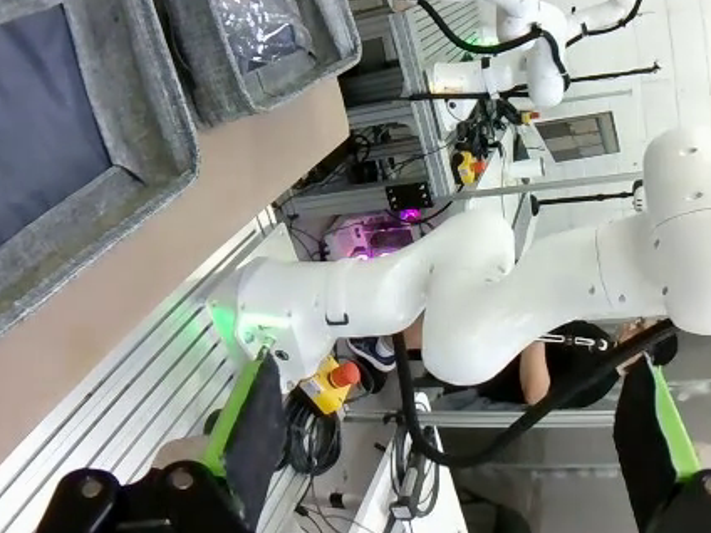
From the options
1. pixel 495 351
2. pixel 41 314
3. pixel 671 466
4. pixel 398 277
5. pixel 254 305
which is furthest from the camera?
pixel 254 305

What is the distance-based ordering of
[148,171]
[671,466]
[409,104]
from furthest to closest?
1. [409,104]
2. [148,171]
3. [671,466]

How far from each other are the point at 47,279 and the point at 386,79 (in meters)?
1.701

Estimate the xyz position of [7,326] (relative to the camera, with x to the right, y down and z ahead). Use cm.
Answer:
(-22.4, 4.1, 34.8)

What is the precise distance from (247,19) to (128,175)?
247 mm

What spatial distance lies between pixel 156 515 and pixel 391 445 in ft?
3.455

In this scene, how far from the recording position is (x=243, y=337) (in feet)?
2.906

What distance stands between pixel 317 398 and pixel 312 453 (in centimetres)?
10.3

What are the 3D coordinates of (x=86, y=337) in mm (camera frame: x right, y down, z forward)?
(-235, 64, 495)

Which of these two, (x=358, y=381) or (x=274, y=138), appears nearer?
(x=274, y=138)

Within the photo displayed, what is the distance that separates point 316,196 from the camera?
207.8 centimetres

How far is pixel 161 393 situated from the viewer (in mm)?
759

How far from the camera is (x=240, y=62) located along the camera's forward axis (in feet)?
2.276

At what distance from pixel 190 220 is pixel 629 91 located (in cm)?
242.7

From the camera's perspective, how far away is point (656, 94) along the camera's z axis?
2.427m

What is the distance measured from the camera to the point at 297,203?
2129mm

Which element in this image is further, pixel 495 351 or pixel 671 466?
pixel 495 351

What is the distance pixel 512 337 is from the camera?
0.705 metres

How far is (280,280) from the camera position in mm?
887

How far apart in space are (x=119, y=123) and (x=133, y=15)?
3.84 inches

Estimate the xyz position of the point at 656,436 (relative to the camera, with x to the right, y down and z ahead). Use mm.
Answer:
(57, 34, 105)

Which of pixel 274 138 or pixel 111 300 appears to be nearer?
pixel 111 300

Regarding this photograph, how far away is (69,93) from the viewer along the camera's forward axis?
47.1 cm
